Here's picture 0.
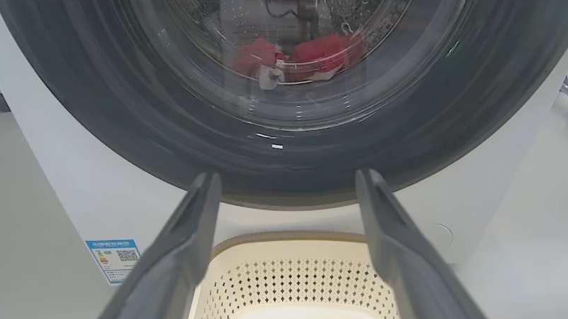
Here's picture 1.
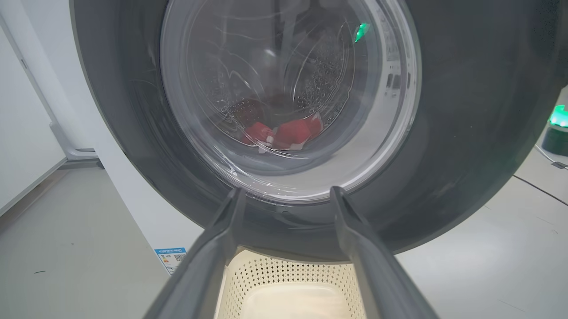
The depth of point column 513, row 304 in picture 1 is 53.4cm.
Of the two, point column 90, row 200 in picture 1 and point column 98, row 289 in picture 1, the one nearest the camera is point column 98, row 289 in picture 1.
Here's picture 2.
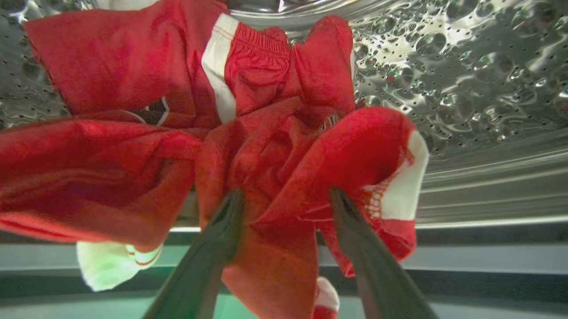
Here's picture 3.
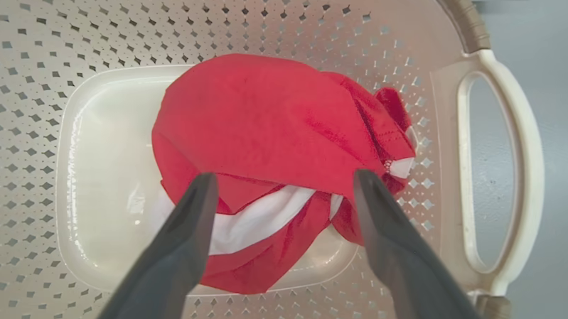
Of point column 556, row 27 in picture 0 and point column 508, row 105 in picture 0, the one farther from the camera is point column 508, row 105 in picture 0.
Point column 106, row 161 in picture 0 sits 38.9cm from the camera.
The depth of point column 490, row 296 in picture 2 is 17.5cm.
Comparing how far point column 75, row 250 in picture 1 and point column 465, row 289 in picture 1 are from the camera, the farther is point column 465, row 289 in picture 1.
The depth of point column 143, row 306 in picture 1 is 41.8cm.
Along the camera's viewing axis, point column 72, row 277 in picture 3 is 21.7cm out.
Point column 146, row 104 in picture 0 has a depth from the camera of 32.2cm.
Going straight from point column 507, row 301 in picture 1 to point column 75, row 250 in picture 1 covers 110.1cm.
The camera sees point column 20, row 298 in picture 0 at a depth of 44.8cm.
